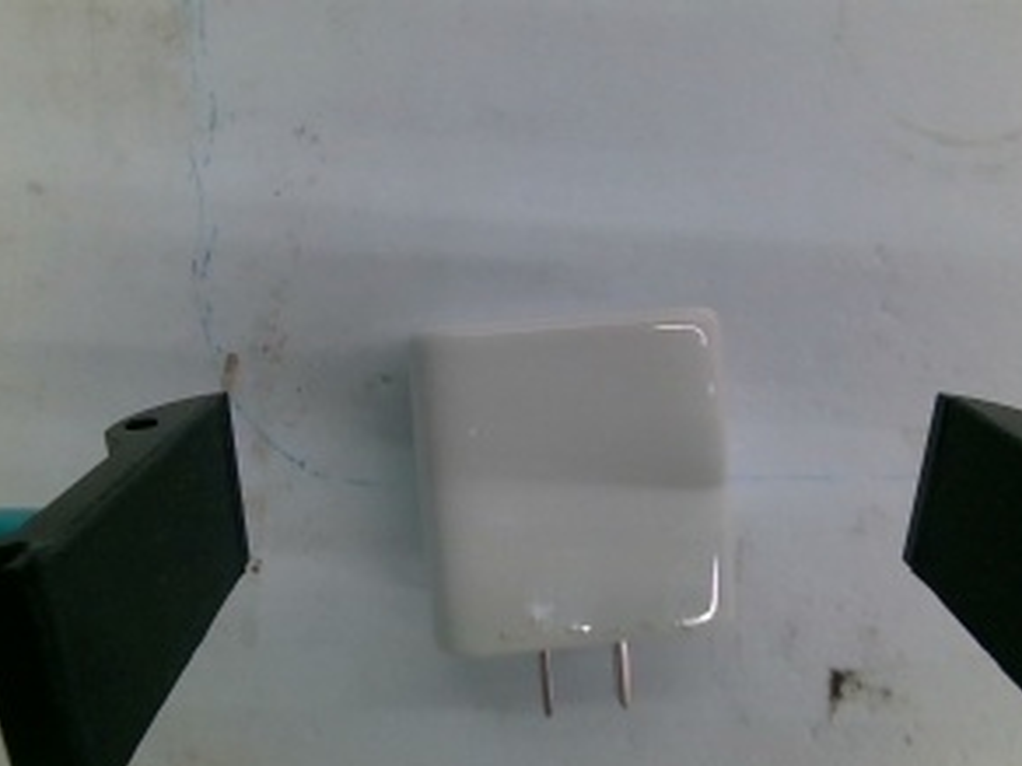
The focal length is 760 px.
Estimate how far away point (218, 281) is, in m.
0.13
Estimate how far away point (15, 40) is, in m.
0.12
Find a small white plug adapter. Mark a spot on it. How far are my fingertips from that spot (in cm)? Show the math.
Where the fingertips would meet: at (572, 470), depth ~ 11.4 cm
Small white plug adapter: at (572, 480), depth ~ 10.9 cm
Forward = object depth - fingertip depth = 10.9 - 11.4 = -0.5 cm
Right of the fingertips ~ 0.0 cm
Down from the fingertips ~ 0.1 cm
Straight-line distance = sqrt(forward**2 + right**2 + down**2) = sqrt((-0.5)**2 + 0.0**2 + 0.1**2) = 0.5 cm
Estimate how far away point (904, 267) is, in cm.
13.9
